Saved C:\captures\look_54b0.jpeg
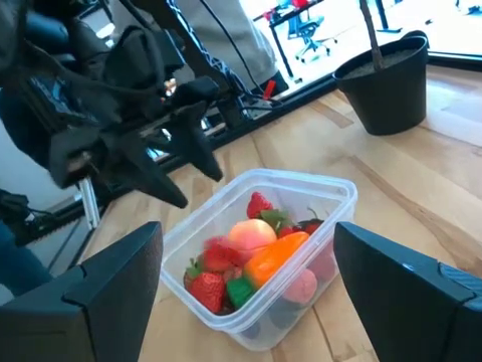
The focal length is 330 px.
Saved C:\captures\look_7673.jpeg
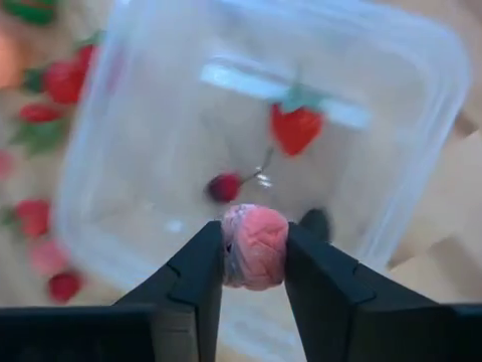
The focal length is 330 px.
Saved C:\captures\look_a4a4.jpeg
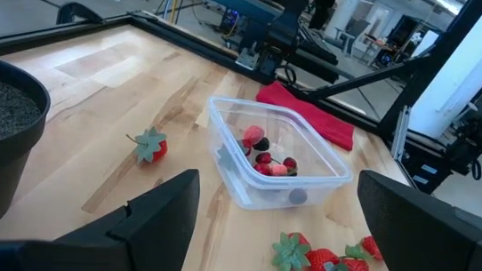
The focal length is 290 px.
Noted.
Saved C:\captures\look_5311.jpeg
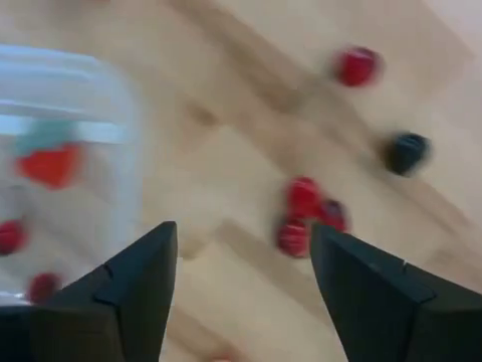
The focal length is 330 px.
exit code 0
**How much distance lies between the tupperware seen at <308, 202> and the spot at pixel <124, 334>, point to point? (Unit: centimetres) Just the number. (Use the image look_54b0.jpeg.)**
28.0

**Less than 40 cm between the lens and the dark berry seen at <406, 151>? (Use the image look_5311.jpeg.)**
Yes

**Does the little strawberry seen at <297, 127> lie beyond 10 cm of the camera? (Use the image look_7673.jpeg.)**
Yes

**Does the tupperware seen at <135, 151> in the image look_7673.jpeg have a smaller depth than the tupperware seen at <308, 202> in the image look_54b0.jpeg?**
Yes

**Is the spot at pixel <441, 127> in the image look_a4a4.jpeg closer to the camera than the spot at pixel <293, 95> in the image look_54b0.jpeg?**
No

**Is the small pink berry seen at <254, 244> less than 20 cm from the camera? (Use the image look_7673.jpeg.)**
Yes

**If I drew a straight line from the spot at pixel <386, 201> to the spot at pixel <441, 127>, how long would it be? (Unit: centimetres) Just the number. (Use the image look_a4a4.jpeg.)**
450.6

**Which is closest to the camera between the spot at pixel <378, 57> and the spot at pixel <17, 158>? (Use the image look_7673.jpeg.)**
spot at pixel <378, 57>

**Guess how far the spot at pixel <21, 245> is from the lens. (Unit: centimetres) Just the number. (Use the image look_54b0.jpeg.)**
83.5

